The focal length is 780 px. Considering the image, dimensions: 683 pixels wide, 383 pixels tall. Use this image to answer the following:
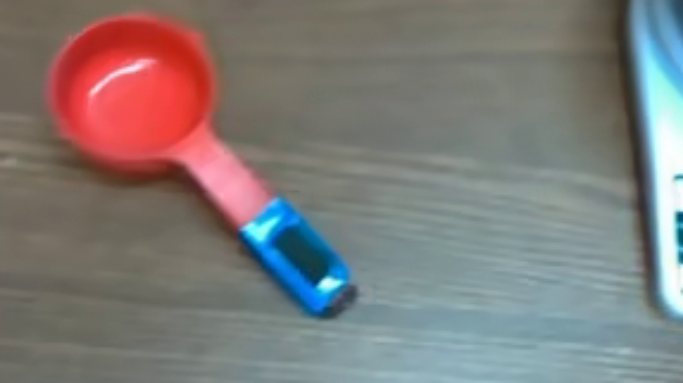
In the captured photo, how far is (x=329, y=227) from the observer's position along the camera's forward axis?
340 mm

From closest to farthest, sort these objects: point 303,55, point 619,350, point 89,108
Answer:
point 619,350 → point 89,108 → point 303,55

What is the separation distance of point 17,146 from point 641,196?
0.279 m

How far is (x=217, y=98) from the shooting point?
365 millimetres

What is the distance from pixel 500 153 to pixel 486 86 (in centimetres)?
3.7

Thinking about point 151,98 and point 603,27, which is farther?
point 603,27

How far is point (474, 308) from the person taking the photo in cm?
32.7

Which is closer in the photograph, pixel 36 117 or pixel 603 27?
pixel 36 117

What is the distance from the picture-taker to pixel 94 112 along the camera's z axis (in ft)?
1.126

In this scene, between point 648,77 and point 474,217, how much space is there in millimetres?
110

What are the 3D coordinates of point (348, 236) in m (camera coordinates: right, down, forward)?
(0.004, 0.019, 0.339)

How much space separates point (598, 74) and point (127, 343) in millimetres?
252

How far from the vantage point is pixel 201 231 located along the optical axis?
33.8 centimetres

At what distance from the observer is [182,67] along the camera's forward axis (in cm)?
34.6

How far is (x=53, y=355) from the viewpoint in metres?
0.314

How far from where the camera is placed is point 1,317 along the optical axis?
320 millimetres

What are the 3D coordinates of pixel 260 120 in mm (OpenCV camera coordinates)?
(-35, -33, 361)

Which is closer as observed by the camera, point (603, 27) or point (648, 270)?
point (648, 270)

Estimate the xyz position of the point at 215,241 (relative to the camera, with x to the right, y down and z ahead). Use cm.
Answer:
(-5.1, 2.1, 33.6)

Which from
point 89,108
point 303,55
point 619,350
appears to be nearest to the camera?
point 619,350

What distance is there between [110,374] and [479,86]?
0.675 feet

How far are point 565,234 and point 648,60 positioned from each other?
0.318ft

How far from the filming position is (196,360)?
0.315 meters
